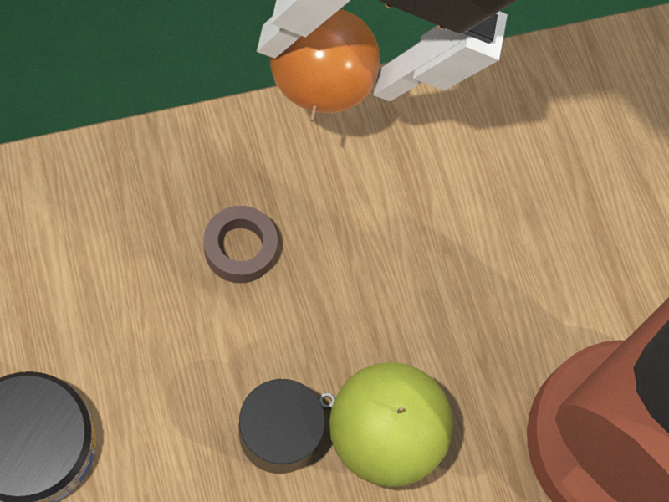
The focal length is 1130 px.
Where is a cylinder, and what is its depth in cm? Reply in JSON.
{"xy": [281, 426], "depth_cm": 72.9}
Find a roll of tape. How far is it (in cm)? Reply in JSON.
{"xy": [245, 222], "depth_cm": 80.3}
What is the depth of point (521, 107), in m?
0.870
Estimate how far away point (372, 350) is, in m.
0.792
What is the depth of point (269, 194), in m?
0.827
